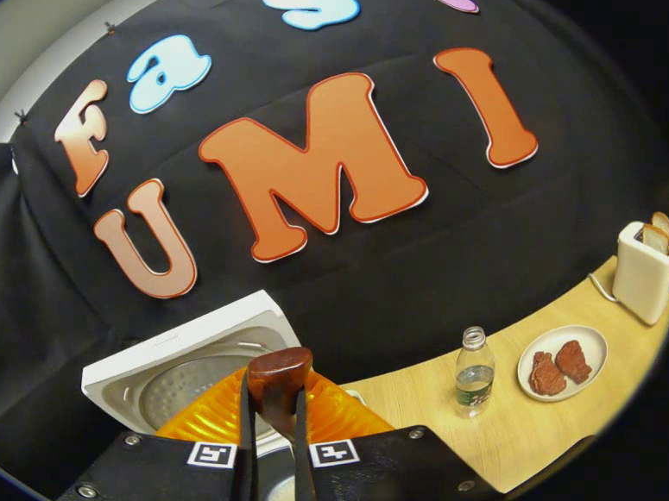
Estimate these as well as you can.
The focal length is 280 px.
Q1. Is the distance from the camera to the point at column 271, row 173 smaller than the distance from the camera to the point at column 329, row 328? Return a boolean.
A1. true

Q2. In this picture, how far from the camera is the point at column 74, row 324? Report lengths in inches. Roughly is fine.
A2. 20 in.

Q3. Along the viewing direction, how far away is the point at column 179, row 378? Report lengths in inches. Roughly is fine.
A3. 8 in.

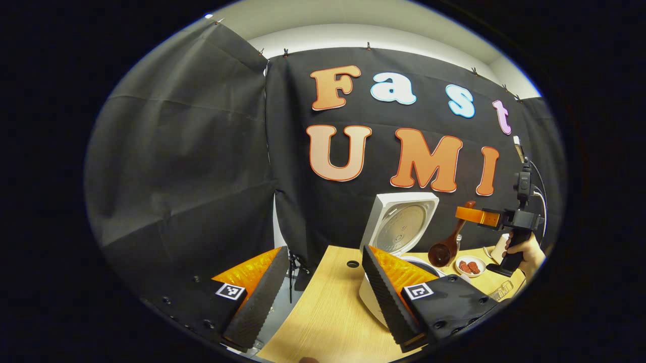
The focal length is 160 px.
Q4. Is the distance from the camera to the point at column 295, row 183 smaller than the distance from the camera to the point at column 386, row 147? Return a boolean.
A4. false

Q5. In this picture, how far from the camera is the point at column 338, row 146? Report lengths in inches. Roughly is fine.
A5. 30 in.

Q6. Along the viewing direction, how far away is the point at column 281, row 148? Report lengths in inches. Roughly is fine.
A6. 34 in.

